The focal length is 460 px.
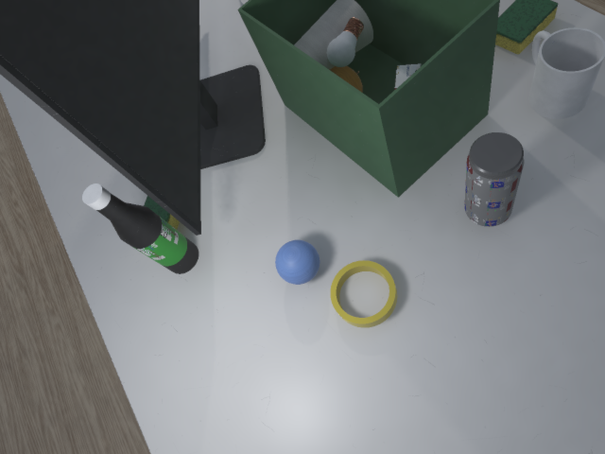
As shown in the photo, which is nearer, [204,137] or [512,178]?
[512,178]

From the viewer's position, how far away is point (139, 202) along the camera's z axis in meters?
0.873

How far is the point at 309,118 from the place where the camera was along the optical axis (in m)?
0.801

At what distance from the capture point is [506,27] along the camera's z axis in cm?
76.0

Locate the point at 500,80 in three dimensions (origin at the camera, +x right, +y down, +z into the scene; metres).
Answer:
(0.326, -0.241, 0.759)

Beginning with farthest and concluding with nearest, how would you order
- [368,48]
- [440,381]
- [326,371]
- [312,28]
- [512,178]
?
[368,48]
[312,28]
[326,371]
[440,381]
[512,178]

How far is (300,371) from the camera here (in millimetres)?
654

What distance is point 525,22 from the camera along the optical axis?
2.475 feet

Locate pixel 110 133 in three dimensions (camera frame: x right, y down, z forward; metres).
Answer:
(-0.212, -0.103, 0.508)

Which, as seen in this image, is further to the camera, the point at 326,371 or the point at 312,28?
the point at 312,28

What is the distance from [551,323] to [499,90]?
38.2 cm

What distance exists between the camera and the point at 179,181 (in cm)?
64.7

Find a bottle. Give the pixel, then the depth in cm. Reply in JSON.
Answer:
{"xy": [144, 230], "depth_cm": 65.4}

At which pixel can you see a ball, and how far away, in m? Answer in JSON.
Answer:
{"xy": [297, 262], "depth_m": 0.656}

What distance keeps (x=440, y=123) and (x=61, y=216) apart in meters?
0.736

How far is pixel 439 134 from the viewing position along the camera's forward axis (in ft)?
2.212

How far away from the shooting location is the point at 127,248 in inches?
32.92

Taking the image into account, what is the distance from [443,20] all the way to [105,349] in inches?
64.79

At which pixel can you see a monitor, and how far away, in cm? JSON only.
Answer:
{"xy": [134, 90], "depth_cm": 58.3}

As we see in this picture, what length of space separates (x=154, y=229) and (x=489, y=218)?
47.4cm
